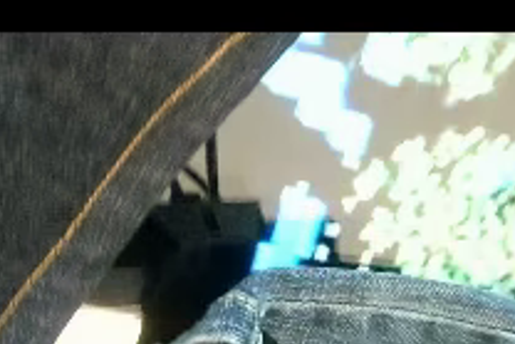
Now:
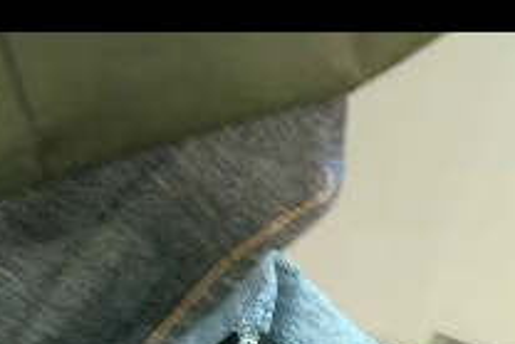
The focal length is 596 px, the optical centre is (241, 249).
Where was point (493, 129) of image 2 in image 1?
out of view
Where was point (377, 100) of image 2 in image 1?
out of view
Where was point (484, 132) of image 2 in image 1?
out of view
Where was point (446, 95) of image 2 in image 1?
out of view
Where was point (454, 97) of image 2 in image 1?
out of view
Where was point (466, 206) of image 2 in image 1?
out of view
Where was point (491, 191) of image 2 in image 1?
out of view
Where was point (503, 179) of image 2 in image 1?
out of view
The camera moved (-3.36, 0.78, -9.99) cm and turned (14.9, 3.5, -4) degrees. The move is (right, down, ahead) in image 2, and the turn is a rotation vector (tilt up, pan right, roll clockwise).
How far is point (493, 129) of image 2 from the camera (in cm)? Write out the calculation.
In image 1: out of view, so can't triangulate
Depth ≈ 29.0 cm
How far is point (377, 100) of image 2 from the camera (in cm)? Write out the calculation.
In image 1: out of view, so can't triangulate
Depth ≈ 28.3 cm
